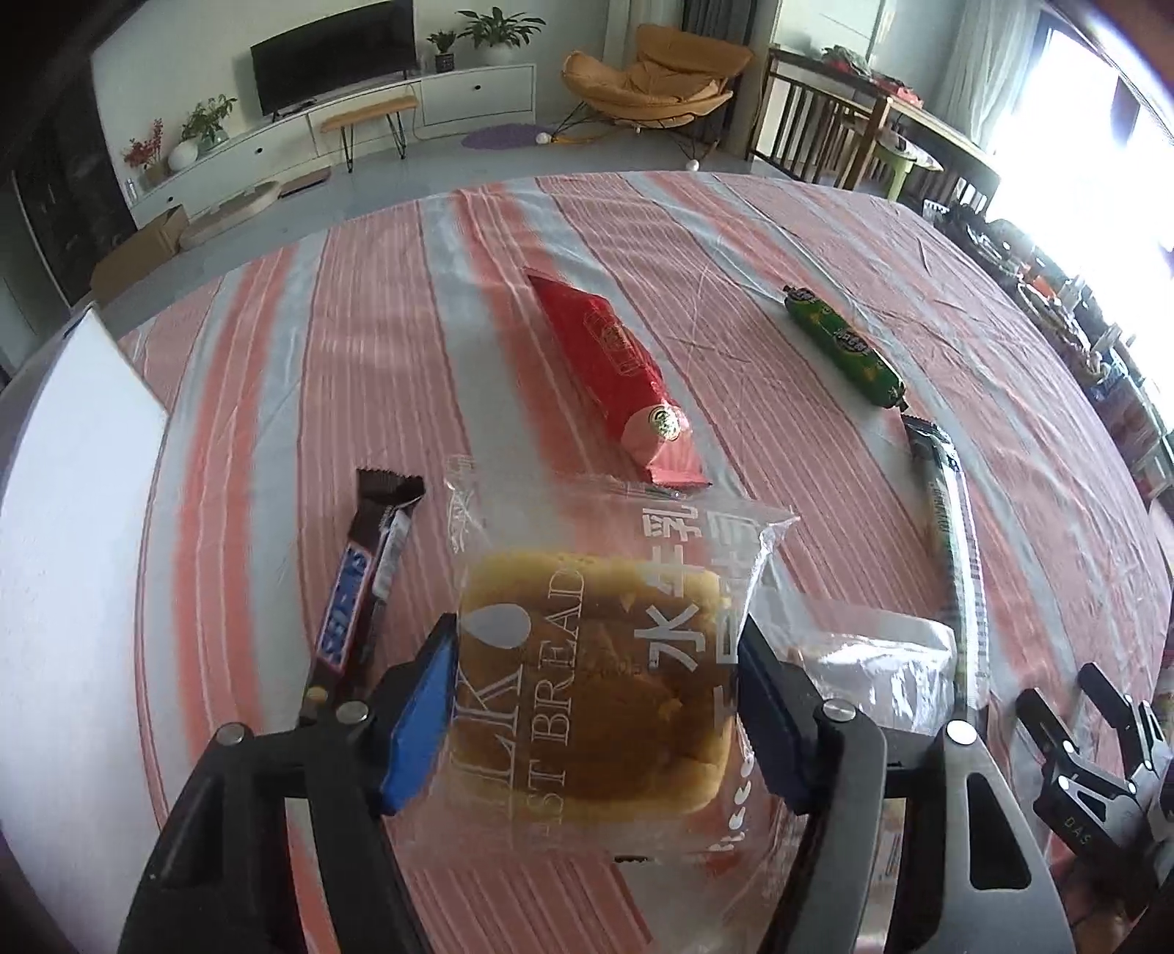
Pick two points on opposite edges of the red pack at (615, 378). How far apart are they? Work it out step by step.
Real span ≈ 2.9 cm
Edges: (588, 393), (652, 358)
Span in the image = √((652 - 588)² + (393 - 358)²) = 73 px
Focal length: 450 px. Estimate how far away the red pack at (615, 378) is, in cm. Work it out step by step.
Distance from the camera = focal length · real span / span in the image = 450 · 2.9 / 73 = 17.9 cm
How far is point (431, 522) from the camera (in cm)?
15.9
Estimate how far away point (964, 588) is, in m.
0.149
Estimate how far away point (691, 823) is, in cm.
9.0
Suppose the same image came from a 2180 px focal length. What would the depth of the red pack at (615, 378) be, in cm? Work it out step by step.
Distance from the camera = focal length · real span / span in the image = 2180 · 2.9 / 73 = 86.6 cm
